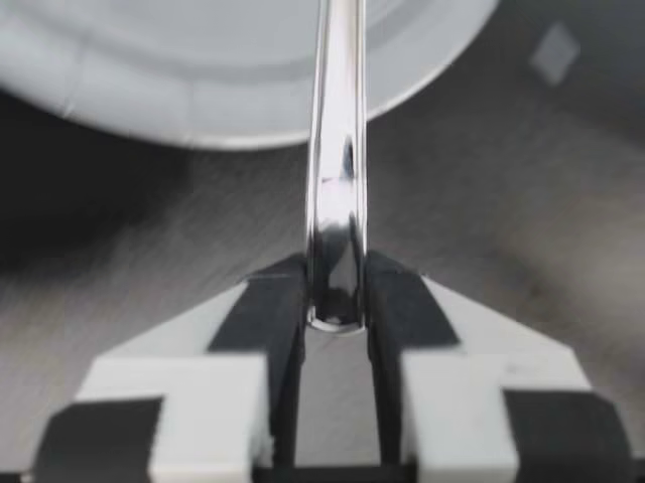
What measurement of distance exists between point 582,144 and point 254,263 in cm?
15.6

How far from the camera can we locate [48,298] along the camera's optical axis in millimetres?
186

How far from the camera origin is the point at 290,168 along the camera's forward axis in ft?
0.707

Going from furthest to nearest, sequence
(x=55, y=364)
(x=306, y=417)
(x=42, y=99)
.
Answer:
(x=306, y=417), (x=55, y=364), (x=42, y=99)

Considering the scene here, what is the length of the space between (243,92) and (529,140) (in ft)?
0.418

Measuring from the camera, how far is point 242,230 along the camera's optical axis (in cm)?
21.0

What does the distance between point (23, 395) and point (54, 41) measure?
101 millimetres

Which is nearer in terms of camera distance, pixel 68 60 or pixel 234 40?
pixel 68 60

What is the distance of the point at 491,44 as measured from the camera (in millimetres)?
250

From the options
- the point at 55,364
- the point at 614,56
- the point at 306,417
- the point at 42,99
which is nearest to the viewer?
the point at 42,99

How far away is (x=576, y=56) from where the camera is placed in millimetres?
271

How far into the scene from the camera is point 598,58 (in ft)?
0.907

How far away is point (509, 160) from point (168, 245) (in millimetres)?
139

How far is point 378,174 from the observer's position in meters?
0.231

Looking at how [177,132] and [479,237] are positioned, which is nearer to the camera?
[177,132]

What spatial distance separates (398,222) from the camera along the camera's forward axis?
0.780ft

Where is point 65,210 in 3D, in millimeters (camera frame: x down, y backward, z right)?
(-8, -185, -80)

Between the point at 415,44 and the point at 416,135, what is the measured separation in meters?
0.032

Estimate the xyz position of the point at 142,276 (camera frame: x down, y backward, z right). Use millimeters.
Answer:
(12, -197, -61)

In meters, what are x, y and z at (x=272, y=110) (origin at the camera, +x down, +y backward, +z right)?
(-0.039, -0.196, -0.021)

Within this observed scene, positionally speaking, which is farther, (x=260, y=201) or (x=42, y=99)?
(x=260, y=201)

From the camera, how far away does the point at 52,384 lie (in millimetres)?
190
